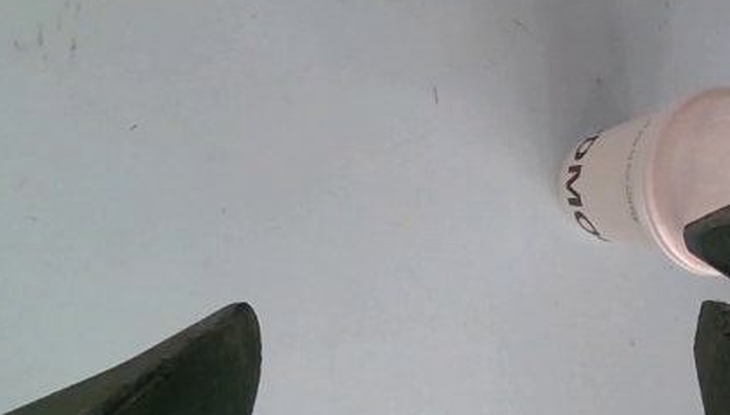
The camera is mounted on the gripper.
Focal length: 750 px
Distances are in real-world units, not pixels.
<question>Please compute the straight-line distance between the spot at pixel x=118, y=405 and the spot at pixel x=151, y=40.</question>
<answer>About 30.5 centimetres</answer>
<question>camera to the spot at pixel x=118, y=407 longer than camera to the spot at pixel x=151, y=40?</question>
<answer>Nope</answer>
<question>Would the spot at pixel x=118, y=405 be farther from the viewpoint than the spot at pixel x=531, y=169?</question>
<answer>Nope</answer>
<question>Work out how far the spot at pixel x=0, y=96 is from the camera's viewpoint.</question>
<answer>About 36.3 centimetres</answer>
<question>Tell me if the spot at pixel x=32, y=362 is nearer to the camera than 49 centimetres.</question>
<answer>Yep</answer>
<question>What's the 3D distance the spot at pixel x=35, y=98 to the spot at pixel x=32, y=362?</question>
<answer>About 12.0 centimetres</answer>
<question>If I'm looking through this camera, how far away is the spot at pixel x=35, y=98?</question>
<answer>About 36.6 centimetres</answer>
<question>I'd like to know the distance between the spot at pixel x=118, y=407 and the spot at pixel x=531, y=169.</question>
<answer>About 35.5 centimetres</answer>
